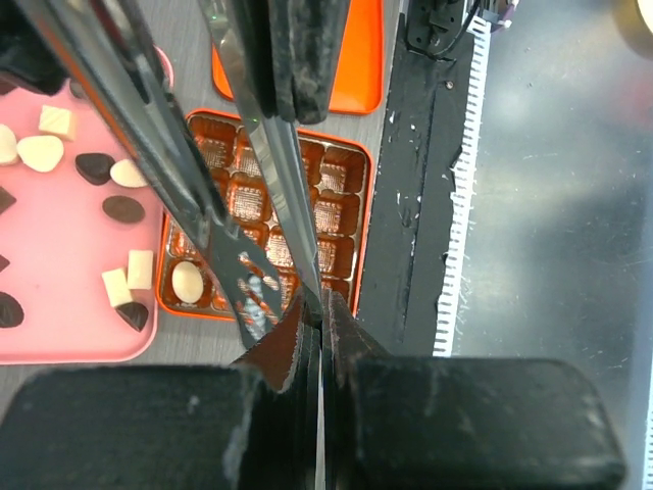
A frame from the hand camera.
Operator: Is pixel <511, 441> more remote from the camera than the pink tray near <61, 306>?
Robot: Nope.
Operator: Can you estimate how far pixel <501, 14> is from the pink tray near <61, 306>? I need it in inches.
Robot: 23.9 inches.
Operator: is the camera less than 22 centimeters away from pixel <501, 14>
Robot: Nope.
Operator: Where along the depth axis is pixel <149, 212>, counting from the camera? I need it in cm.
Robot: 38.3 centimeters.
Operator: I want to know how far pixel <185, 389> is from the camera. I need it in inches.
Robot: 1.3 inches.
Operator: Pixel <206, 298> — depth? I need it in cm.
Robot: 38.7 centimeters.
